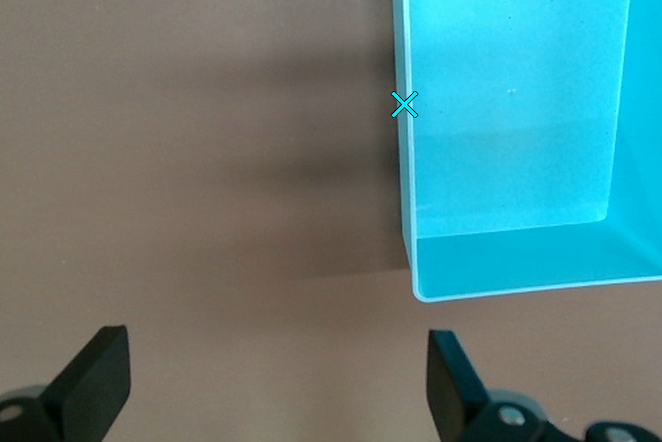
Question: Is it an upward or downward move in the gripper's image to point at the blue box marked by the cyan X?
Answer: Up.

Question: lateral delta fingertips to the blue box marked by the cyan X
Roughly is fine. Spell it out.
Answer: Right: eighty-seven millimetres.

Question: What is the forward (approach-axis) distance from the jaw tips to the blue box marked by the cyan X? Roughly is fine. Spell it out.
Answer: Two hundred seventy millimetres.

